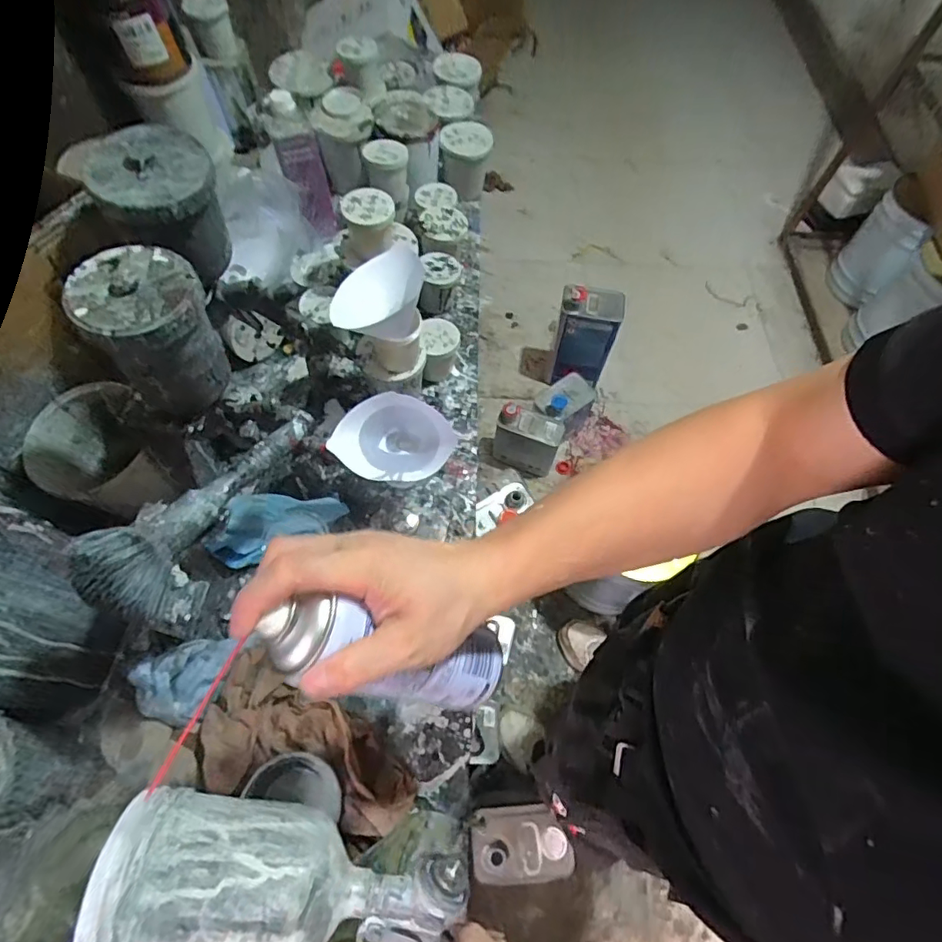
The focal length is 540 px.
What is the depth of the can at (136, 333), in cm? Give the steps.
Opposite edges: (89, 258), (222, 396)
Real size across the line of sight ≈ 17.1 cm
Apparent size = √((222 - 89)² + (396 - 258)²) = 192 px
Depth = focal length × real size / apparent size = 540 × 17.1 / 192 = 48.1 cm
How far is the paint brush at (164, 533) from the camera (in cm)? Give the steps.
Opposite edges: (68, 562), (312, 423)
Real size across the line of sight ≈ 24.7 cm
Apparent size = √((312 - 68)² + (562 - 423)²) = 281 px
Depth = focal length × real size / apparent size = 540 × 24.7 / 281 = 47.5 cm
